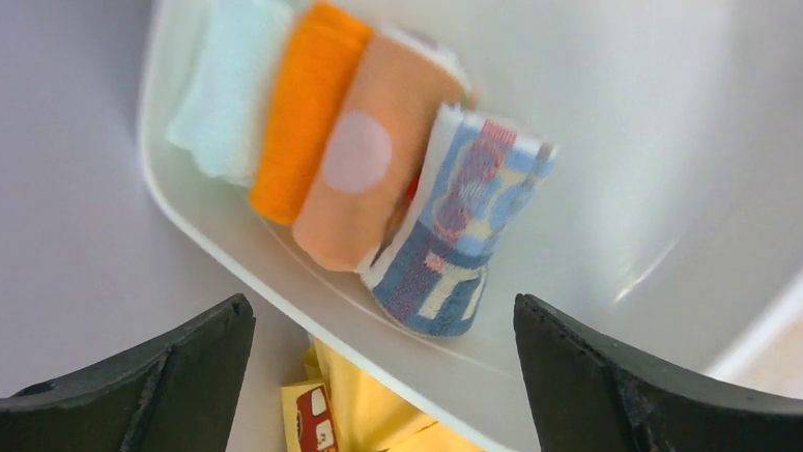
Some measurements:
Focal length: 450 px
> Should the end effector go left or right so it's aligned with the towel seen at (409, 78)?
right
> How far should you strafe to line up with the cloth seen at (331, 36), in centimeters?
left: 2.9 cm
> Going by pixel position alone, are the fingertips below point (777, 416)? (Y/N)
N
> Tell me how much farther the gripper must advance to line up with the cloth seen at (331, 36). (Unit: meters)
~0.172 m
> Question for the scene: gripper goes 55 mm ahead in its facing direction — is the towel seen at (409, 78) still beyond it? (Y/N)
Y
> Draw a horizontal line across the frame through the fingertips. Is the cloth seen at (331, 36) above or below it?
above
